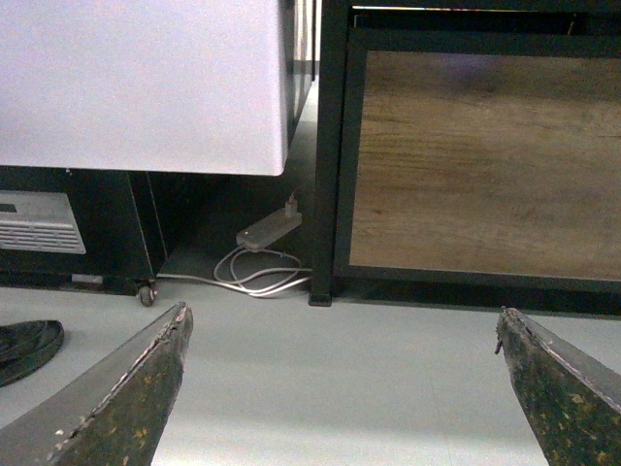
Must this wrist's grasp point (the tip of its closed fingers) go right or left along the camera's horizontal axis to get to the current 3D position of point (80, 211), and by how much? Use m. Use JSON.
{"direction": "left", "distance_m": 0.494}

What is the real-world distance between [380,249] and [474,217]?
0.19m

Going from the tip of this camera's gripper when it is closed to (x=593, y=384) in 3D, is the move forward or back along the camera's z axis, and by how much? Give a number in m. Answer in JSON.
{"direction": "back", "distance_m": 0.032}

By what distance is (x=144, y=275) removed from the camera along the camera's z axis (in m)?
0.88

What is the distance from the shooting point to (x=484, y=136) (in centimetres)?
66.3

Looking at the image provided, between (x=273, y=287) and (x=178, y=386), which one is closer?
(x=178, y=386)

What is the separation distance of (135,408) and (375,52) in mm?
643

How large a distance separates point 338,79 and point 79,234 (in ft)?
2.09

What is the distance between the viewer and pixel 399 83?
2.071 feet

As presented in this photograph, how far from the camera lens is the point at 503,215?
738 millimetres

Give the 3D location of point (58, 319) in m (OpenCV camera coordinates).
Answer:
(-0.566, 0.186, 0.862)

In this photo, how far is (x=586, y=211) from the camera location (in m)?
0.73

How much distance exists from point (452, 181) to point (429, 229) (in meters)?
0.11

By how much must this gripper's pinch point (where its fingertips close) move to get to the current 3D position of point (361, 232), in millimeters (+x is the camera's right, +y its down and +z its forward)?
(95, -31, 681)

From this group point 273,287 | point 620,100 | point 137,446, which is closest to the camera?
point 137,446

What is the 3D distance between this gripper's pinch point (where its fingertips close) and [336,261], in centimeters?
72.3

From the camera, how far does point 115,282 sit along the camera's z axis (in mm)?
946

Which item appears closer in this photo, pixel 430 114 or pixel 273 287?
pixel 430 114

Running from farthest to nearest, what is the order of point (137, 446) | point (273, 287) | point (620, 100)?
point (273, 287) > point (620, 100) > point (137, 446)

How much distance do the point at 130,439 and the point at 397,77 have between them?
0.65m

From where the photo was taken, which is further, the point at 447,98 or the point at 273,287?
the point at 273,287

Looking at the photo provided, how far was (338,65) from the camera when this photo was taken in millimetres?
615

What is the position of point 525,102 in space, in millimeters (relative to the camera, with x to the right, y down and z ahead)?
(353, -221, 629)

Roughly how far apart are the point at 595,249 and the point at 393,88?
53.0 centimetres

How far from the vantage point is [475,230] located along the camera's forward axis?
29.95 inches

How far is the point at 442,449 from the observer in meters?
0.63

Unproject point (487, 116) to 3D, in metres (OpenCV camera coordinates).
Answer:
(0.298, -0.202, 0.645)
